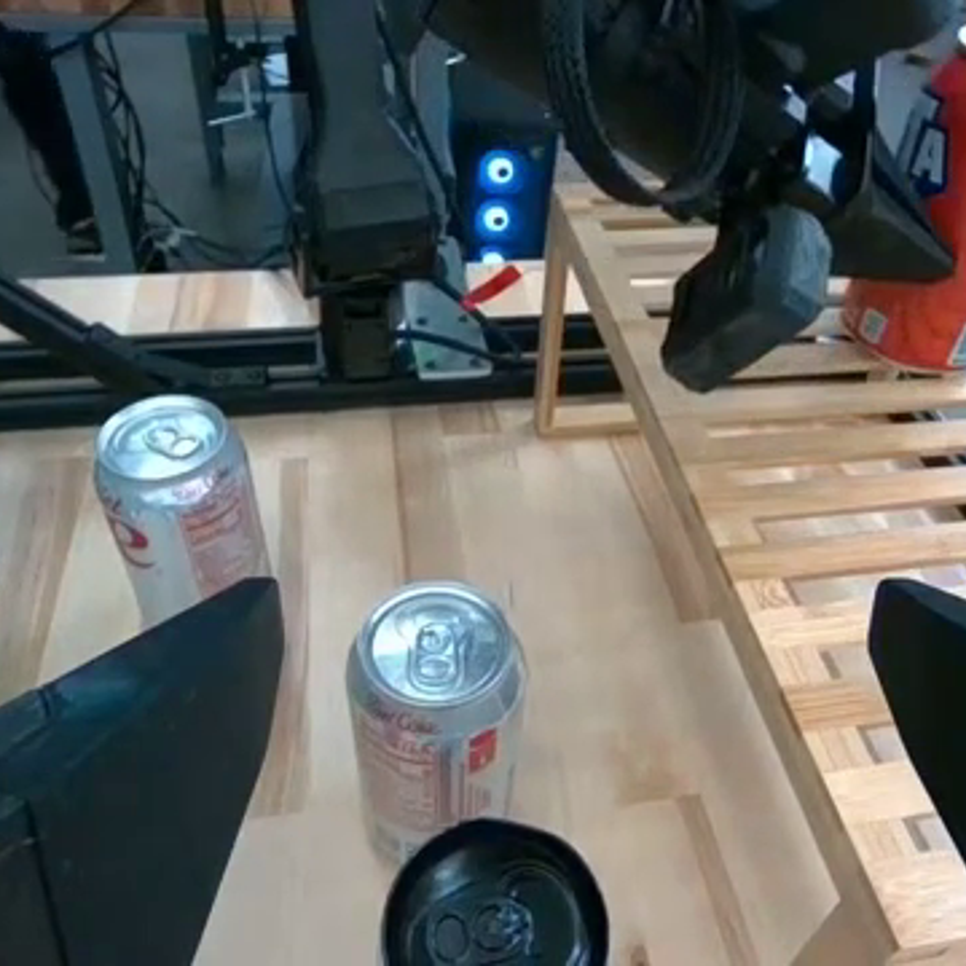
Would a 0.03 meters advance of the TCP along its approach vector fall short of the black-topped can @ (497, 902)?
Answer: yep
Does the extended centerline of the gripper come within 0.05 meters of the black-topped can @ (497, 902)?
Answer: nope
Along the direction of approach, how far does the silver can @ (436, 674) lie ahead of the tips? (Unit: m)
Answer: 0.161 meters
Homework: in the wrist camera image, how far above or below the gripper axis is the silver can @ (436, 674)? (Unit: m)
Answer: down 0.113 meters
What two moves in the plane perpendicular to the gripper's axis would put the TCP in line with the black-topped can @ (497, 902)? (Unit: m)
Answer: left 0.016 meters / down 0.115 meters
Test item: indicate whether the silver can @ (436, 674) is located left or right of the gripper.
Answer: left
